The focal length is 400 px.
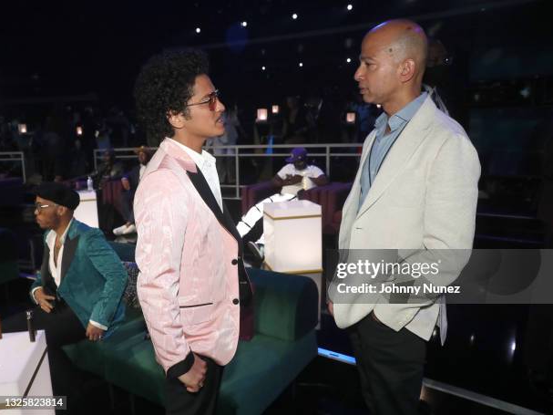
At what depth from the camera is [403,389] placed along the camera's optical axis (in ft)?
5.67

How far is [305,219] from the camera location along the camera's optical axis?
4.15m

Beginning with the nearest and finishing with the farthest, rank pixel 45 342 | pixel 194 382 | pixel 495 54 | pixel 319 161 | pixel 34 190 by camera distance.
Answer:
1. pixel 194 382
2. pixel 45 342
3. pixel 34 190
4. pixel 495 54
5. pixel 319 161

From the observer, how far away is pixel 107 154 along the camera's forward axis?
845 centimetres

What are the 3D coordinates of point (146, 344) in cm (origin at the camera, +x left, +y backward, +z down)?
(88, -271, 93)

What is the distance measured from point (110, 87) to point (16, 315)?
12858 millimetres

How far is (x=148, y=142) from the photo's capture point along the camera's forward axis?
1646mm

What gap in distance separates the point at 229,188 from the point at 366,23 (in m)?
7.49

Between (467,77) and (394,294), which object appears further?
(467,77)

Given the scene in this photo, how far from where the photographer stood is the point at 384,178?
63.8 inches

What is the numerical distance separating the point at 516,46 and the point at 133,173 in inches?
317

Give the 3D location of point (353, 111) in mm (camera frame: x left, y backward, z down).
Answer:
(-1940, -10034, -2397)

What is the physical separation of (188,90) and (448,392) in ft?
8.87

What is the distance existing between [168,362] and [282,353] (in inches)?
48.9

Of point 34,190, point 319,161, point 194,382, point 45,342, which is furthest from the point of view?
point 319,161

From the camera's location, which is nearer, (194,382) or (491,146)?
(194,382)

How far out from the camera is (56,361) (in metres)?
2.98

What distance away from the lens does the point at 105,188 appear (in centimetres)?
824

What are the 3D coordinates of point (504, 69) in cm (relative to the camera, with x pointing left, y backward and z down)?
(-471, -829, -285)

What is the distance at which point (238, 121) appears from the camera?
11.0 meters

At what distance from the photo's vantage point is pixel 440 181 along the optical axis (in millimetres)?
1511

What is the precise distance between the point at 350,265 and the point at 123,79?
49.9ft

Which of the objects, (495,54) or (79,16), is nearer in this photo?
(495,54)
